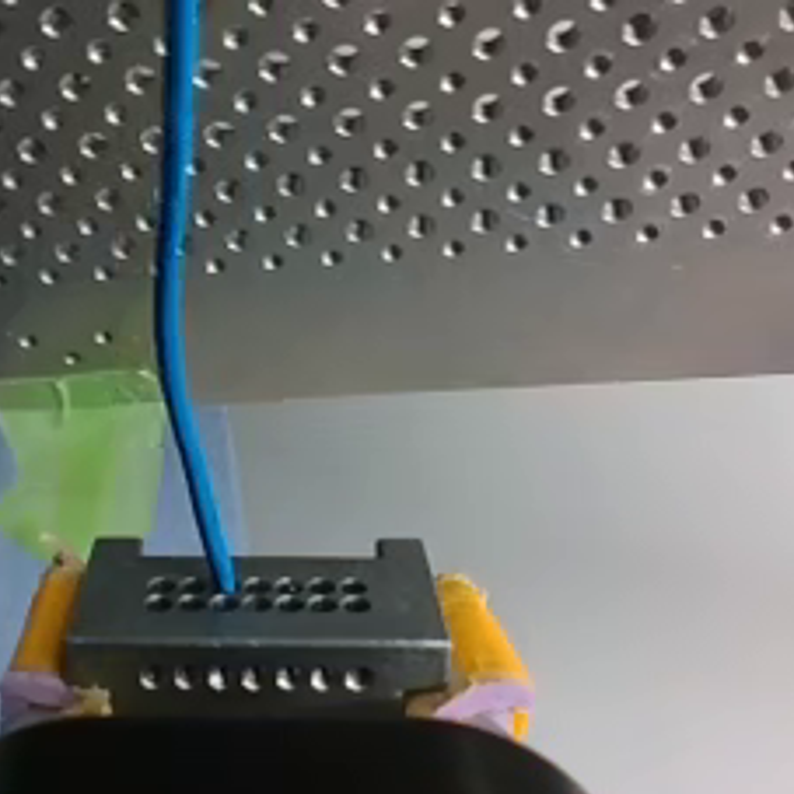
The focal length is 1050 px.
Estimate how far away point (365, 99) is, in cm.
30.9
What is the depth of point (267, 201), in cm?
33.9
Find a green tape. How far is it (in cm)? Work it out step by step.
Location: (78, 421)
Opposite edges: (17, 465), (157, 461)
Size in the image = sqrt((157 - 17)^2 + (465 - 461)^2) = 140 px
Real size: about 5.9 cm
Depth = focal length * real size / size in the image = 1050 * 5.9 / 140 = 44.2 cm
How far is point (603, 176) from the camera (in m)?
0.321
